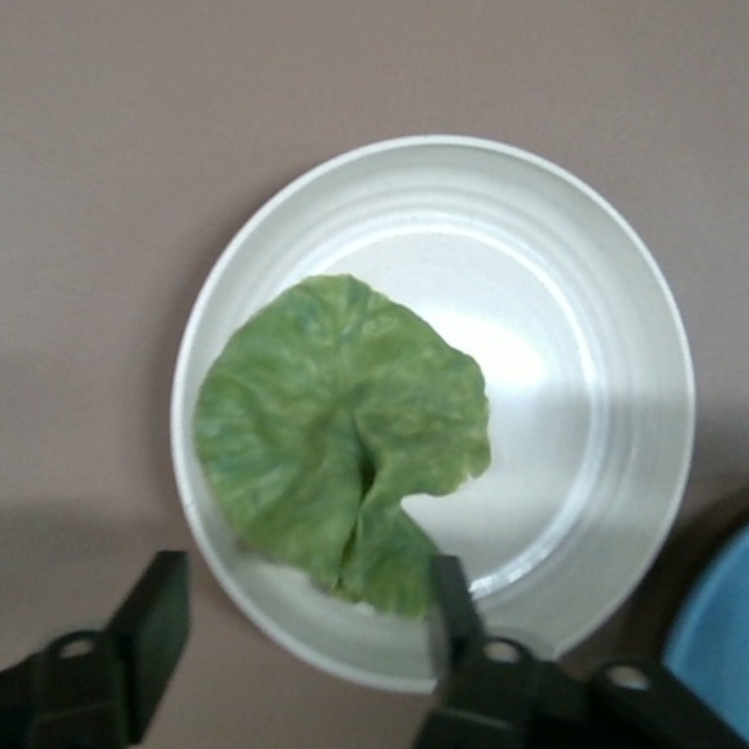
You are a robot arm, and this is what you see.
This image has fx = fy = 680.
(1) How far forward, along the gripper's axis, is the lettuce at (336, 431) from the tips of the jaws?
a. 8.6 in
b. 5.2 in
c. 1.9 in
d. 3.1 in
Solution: d. 3.1 in
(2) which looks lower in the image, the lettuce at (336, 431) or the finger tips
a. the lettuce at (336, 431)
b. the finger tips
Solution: b. the finger tips
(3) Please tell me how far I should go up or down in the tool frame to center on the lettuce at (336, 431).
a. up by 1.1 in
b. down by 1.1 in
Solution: a. up by 1.1 in
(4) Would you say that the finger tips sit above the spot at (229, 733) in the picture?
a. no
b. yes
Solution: b. yes
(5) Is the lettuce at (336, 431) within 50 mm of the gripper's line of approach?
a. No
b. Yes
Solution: b. Yes
